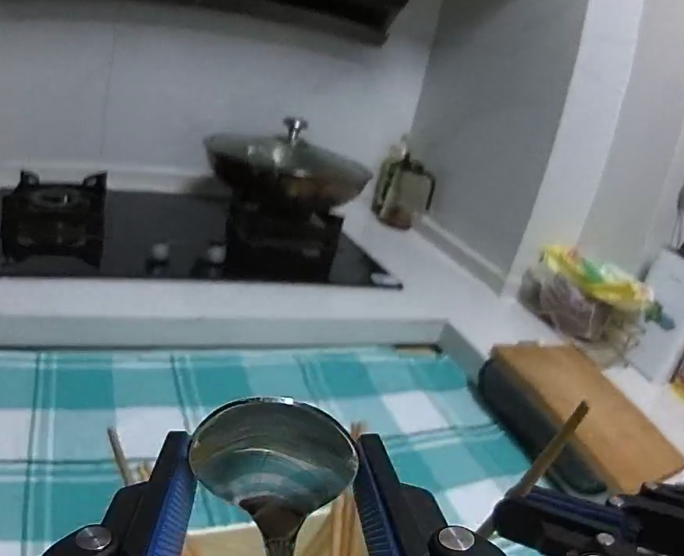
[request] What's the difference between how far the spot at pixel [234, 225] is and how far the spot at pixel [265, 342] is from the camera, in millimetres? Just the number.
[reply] 256
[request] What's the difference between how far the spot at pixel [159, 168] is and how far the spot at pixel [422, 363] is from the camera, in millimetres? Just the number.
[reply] 295
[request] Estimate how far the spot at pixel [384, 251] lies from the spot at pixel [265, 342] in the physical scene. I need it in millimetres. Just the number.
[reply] 437
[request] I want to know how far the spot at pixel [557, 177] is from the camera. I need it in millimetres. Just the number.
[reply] 892
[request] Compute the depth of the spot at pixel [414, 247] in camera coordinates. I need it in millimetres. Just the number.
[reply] 1108
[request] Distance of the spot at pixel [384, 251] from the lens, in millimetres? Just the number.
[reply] 1017
